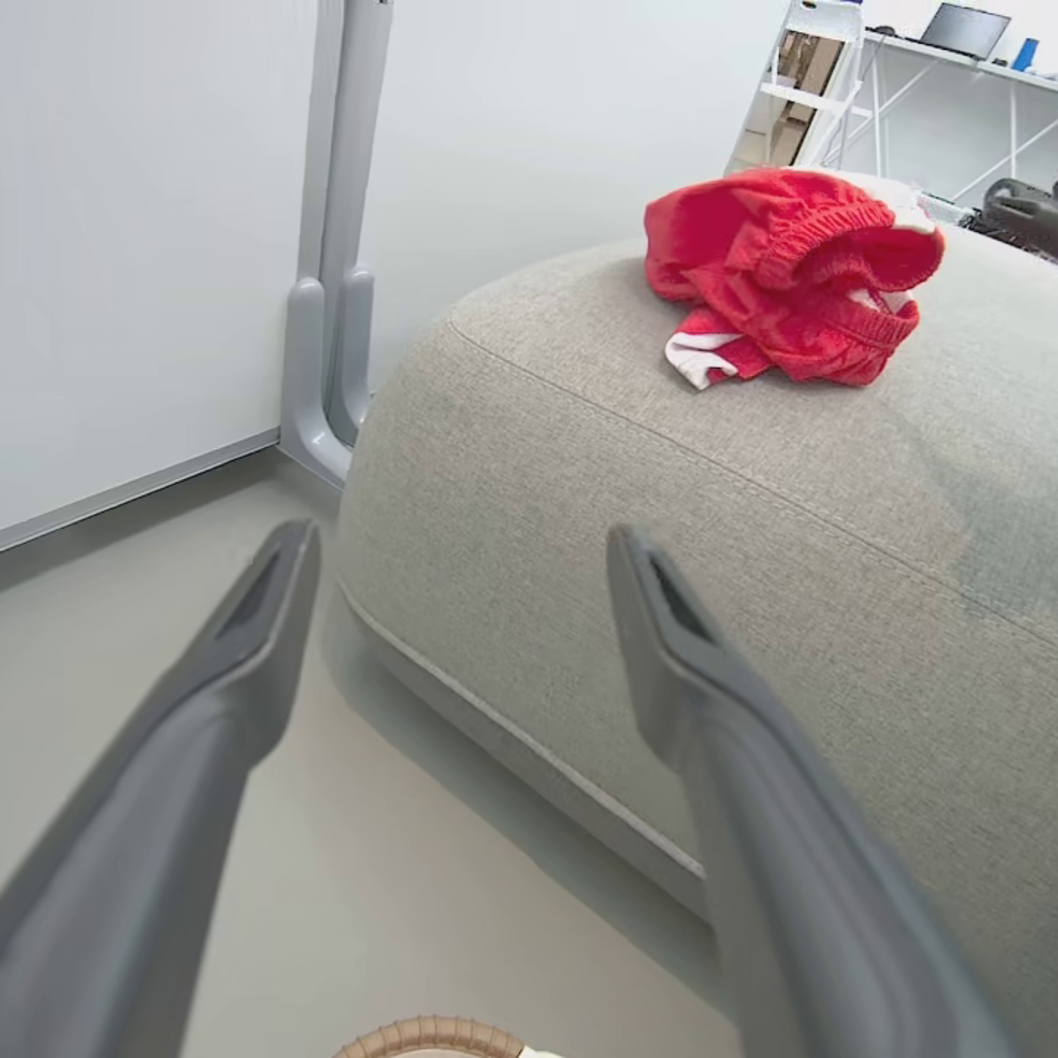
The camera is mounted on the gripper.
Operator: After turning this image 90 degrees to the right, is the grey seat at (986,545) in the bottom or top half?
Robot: bottom
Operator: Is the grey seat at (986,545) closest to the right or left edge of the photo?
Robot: right
